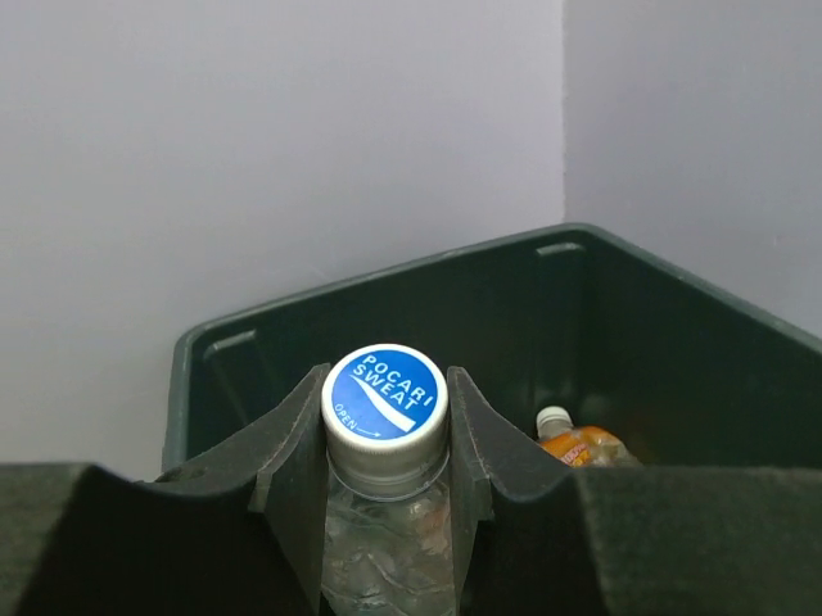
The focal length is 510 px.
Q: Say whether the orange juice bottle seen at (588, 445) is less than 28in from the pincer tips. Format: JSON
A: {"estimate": true}
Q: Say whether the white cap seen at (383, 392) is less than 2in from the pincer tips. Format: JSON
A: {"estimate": true}
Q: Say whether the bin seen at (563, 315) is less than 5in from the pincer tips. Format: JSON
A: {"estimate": false}
